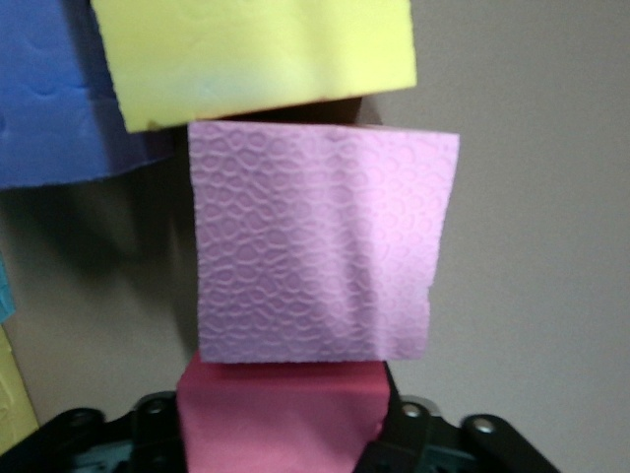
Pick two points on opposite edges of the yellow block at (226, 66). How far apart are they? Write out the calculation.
Physical size ≈ 6.3 cm
Endpoints: (109, 66), (414, 66)
Apparent size = 414 − 109 = 305 px
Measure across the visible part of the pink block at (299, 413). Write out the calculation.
Physical size ≈ 6.0 cm
Endpoints: (179, 413), (385, 413)
Apparent size = 385 − 179 = 206 px
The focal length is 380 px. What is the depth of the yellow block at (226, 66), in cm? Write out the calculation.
Distance = focal length × physical size ÷ apparent size = 380 × 6.3 ÷ 305 = 7.8 cm
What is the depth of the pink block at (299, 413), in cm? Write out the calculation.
Distance = focal length × physical size ÷ apparent size = 380 × 6.0 ÷ 206 = 11.1 cm
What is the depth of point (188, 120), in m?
0.08
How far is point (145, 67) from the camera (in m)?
0.08
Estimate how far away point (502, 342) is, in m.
0.18
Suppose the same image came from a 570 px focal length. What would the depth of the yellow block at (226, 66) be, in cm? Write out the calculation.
Distance = focal length × physical size ÷ apparent size = 570 × 6.3 ÷ 305 = 11.8 cm
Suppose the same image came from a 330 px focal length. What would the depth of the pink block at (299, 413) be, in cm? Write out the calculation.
Distance = focal length × physical size ÷ apparent size = 330 × 6.0 ÷ 206 = 9.6 cm
